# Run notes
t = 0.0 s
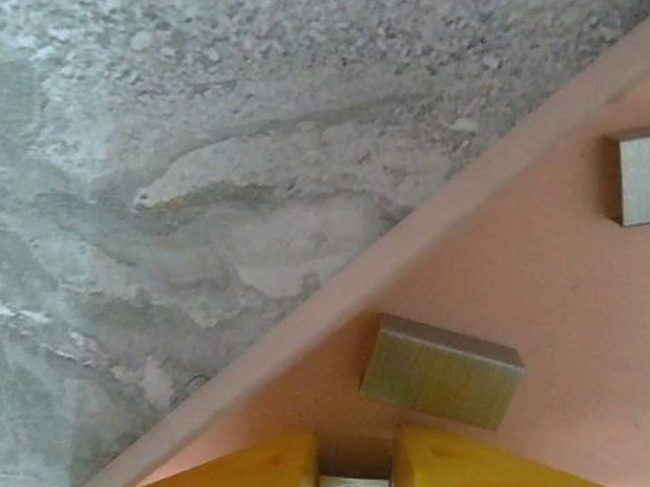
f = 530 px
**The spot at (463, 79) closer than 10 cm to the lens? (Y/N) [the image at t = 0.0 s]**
Y

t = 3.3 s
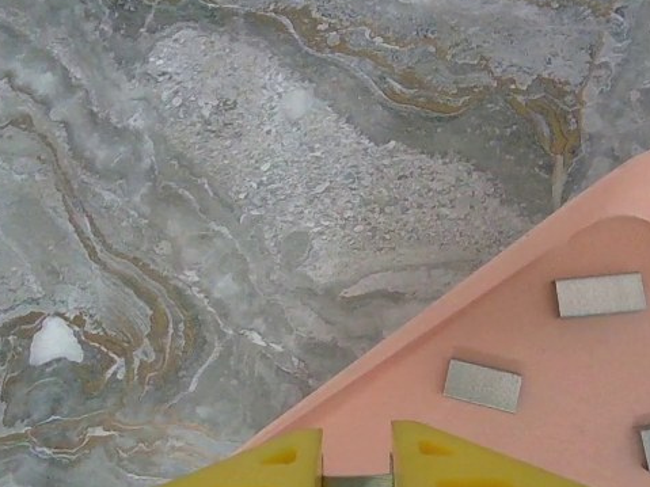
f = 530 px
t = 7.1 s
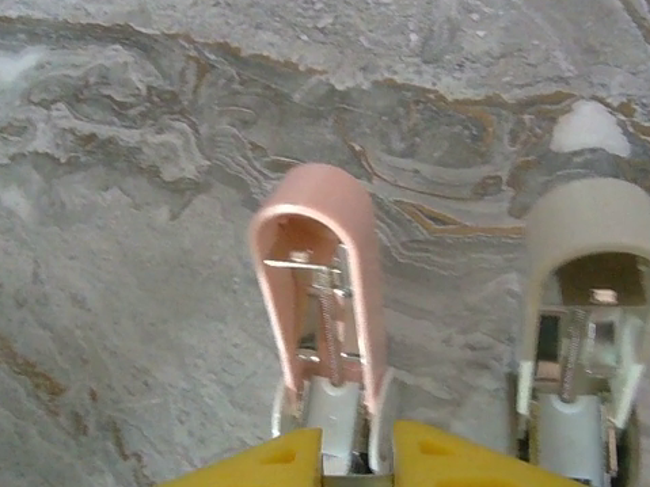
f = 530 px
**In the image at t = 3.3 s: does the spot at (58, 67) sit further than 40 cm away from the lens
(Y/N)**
N

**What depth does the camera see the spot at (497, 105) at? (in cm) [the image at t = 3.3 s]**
18.8 cm

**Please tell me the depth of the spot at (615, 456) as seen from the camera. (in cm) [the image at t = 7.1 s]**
11.0 cm

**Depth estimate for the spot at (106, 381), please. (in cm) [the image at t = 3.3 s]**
19.5 cm

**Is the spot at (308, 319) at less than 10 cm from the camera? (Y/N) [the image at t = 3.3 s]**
N

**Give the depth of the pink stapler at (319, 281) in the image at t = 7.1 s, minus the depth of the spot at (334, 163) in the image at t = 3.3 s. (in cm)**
-8.2 cm

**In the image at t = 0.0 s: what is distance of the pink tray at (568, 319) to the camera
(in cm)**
8.0 cm

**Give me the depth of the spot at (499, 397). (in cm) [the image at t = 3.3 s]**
16.5 cm

